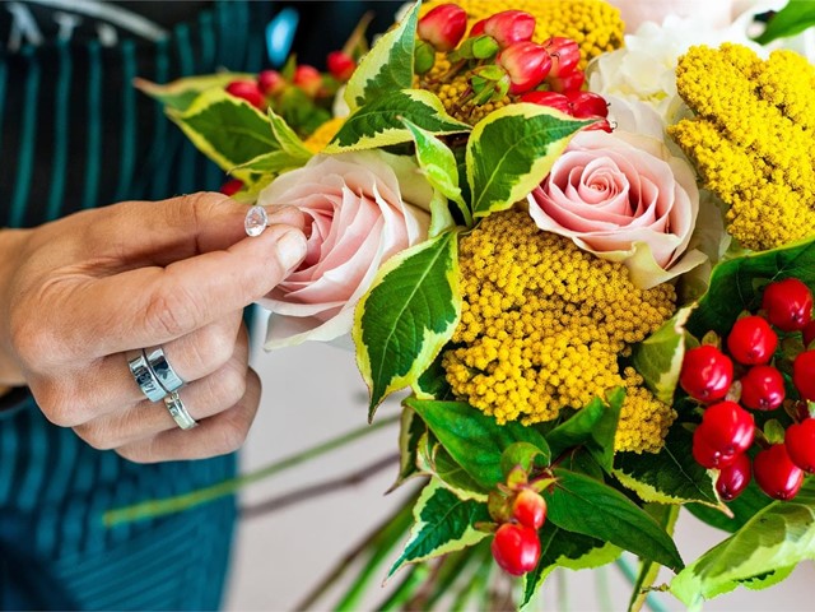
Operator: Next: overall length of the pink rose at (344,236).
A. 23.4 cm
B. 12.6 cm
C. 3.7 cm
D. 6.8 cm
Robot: D
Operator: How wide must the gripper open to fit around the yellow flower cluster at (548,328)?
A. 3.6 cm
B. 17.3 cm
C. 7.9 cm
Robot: C
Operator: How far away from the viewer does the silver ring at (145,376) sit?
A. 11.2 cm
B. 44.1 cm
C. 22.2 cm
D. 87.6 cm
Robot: B
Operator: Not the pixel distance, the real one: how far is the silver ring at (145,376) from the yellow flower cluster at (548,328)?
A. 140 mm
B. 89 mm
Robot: A
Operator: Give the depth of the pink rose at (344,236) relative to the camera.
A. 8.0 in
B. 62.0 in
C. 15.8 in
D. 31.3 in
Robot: C
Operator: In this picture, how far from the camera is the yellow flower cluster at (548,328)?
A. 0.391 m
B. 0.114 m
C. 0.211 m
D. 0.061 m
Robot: A
